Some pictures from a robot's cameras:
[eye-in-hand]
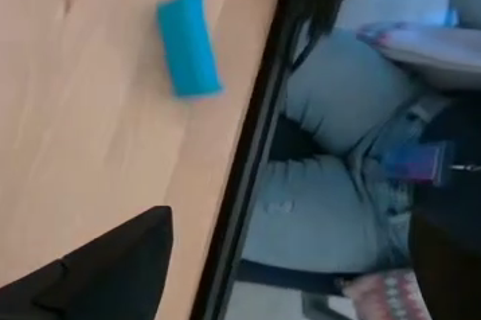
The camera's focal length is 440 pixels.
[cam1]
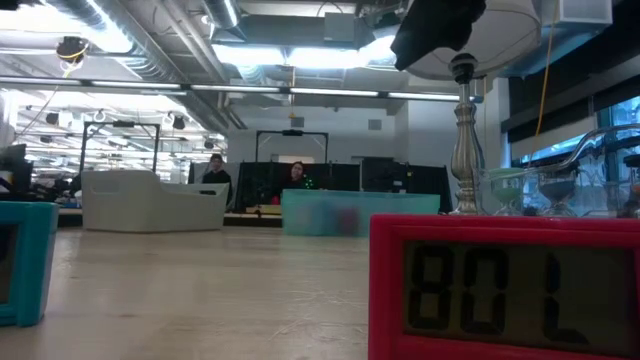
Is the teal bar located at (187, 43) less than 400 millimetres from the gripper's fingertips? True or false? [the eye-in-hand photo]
True
